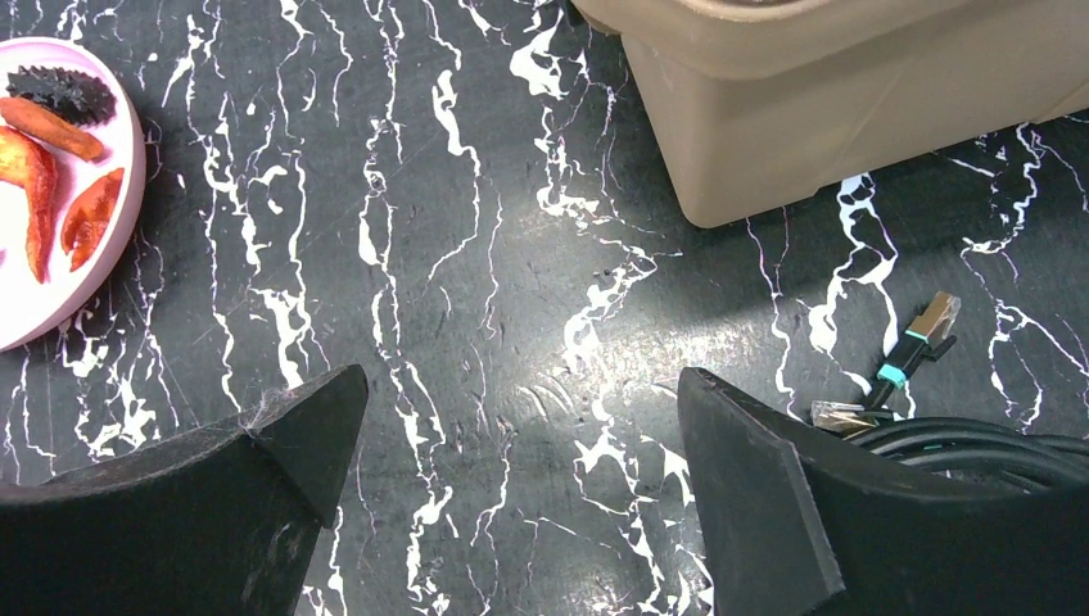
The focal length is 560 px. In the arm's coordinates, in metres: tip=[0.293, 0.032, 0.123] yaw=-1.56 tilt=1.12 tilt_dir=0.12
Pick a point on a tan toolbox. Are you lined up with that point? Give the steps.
Tan toolbox: pixel (803, 90)
Where the gripper would land if lowered vertically: (580, 408)
Error right in the picture ≈ 0.081 m
Error up in the picture ≈ 0.074 m
Picture right, in the arm's axes = (cos(yaw), sin(yaw)) = (cos(-1.56), sin(-1.56)) = (0.011, -1.000)
Picture up, in the arm's axes = (-sin(yaw), cos(yaw)) = (1.000, 0.011)
Move = error right × picture right + error up × picture up = 0.081 × (0.011, -1.000) + 0.074 × (1.000, 0.011) = (0.075, -0.080) m
Goal = tip + move = (0.293, 0.032) + (0.075, -0.080) = (0.368, -0.048) m
Length of the move = √(0.075² + (-0.080)²) = 0.110 m
Lined up (within 0.02 m)? 0.110 ≥ 0.02, so no
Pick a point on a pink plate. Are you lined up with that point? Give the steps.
Pink plate: pixel (35, 304)
Where the gripper would land if lowered vertically: (580, 408)
Error right in the picture ≈ -0.316 m
Error up in the picture ≈ 0.066 m
Picture right, in the arm's axes = (cos(yaw), sin(yaw)) = (cos(-1.56), sin(-1.56)) = (0.011, -1.000)
Picture up, in the arm's axes = (-sin(yaw), cos(yaw)) = (1.000, 0.011)
Move = error right × picture right + error up × picture up = -0.316 × (0.011, -1.000) + 0.066 × (1.000, 0.011) = (0.063, 0.317) m
Goal = tip + move = (0.293, 0.032) + (0.063, 0.317) = (0.356, 0.349) m
Length of the move = √(0.063² + 0.317²) = 0.323 m
Lined up (within 0.02 m)? 0.323 ≥ 0.02, so no
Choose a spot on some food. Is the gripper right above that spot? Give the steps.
Food: pixel (28, 166)
Where the gripper would land if lowered vertically: (580, 408)
Error right in the picture ≈ -0.312 m
Error up in the picture ≈ 0.144 m
Picture right, in the arm's axes = (cos(yaw), sin(yaw)) = (cos(-1.56), sin(-1.56)) = (0.011, -1.000)
Picture up, in the arm's axes = (-sin(yaw), cos(yaw)) = (1.000, 0.011)
Move = error right × picture right + error up × picture up = -0.312 × (0.011, -1.000) + 0.144 × (1.000, 0.011) = (0.141, 0.314) m
Goal = tip + move = (0.293, 0.032) + (0.141, 0.314) = (0.434, 0.346) m
Length of the move = √(0.141² + 0.314²) = 0.344 m
Lined up (within 0.02 m)? 0.344 ≥ 0.02, so no
